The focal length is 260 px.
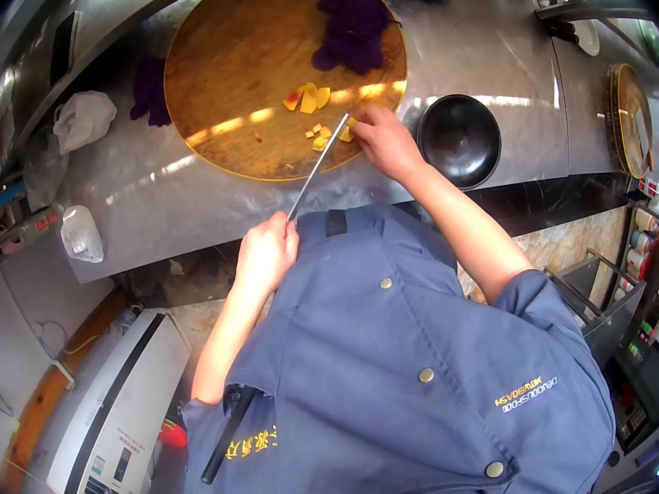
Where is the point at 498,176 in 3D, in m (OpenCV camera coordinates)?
(0.446, -0.189, 0.573)

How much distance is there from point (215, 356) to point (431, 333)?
304 millimetres

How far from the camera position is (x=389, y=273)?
0.268 m

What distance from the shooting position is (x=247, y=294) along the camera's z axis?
0.353 meters

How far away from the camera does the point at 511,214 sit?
1.470m

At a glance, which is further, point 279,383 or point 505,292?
point 505,292

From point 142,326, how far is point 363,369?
78.04 inches

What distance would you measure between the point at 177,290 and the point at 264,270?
5.489 feet

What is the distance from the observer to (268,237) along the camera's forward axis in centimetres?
35.7

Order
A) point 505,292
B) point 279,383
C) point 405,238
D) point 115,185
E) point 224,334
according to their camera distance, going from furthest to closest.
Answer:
point 115,185 → point 405,238 → point 224,334 → point 505,292 → point 279,383

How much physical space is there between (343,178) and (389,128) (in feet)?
0.685

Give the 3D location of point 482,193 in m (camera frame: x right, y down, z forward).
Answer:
(0.934, -0.330, 1.392)

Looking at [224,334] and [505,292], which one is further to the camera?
[224,334]

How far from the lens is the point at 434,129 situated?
0.502 meters

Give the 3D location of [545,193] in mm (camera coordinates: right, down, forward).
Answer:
(1531, -390, 1370)

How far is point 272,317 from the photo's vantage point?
30.6 cm

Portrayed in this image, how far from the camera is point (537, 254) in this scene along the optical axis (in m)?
1.578

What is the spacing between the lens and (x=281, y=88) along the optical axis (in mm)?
416

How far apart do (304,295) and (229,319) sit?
12.8cm

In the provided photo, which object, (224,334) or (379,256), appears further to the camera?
(224,334)

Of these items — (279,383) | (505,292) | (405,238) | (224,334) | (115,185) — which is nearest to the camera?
(279,383)

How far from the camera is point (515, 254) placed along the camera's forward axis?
0.308m

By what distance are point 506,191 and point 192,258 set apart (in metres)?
2.098
